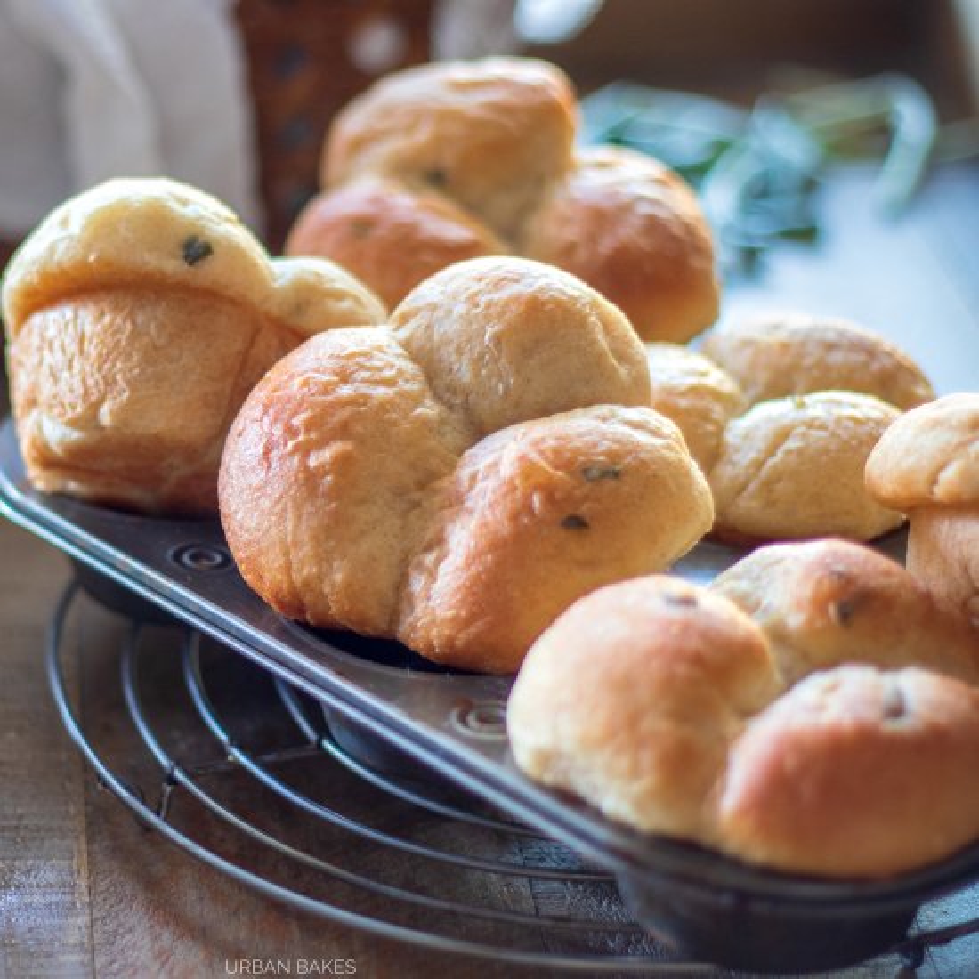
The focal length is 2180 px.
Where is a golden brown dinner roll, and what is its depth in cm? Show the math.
Location: (460, 469)
Edges: (225, 522), (666, 419)
Size in pixels = √((666 − 225)² + (522 − 419)²) = 453 px
Physical size ≈ 7.8 cm
Depth = focal length × physical size / size in pixels = 2180 × 7.8 / 453 = 37.5 cm
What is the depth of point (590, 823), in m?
0.326
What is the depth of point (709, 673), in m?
0.328
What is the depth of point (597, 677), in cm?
32.9
